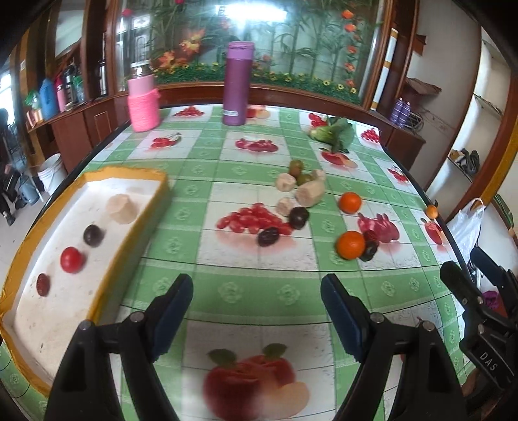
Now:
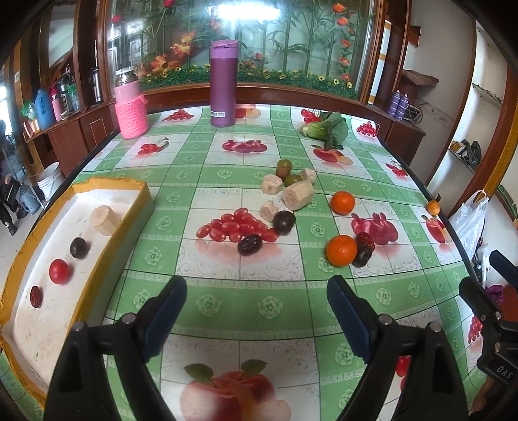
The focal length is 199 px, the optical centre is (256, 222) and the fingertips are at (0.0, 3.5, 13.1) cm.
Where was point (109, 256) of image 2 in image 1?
[129, 244]
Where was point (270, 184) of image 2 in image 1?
[284, 181]
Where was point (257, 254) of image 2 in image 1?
[275, 245]
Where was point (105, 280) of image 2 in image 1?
[124, 267]
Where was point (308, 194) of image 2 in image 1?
[320, 193]
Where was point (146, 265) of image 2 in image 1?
[166, 254]
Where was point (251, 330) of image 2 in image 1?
[271, 315]
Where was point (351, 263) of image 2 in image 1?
[358, 257]
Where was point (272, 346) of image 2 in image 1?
[291, 331]
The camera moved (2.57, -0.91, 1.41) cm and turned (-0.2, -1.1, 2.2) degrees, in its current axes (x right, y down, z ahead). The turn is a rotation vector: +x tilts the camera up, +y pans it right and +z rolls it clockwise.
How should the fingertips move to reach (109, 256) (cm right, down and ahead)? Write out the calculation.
Match in image 1: (129, 244)
Lens distortion: too large to triangulate
Estimated depth ≈ 14.9 cm
Right of the camera ≈ -13.9 cm
Down from the camera ≈ 3.2 cm
Offset = (right, down, depth) - fingertips = (-13.9, 3.2, 14.9) - (0.0, 3.5, 13.1) = (-13.9, -0.3, 1.8) cm
Between the fingers? no
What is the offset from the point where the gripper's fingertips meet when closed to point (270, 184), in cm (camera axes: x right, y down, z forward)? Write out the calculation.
Match in image 1: (284, 181)
Lens distortion: too large to triangulate
Estimated depth ≈ 27.1 cm
Right of the camera ≈ 1.9 cm
Down from the camera ≈ -5.4 cm
Offset = (right, down, depth) - fingertips = (1.9, -5.4, 27.1) - (0.0, 3.5, 13.1) = (1.9, -8.9, 14.0) cm
Between the fingers? no
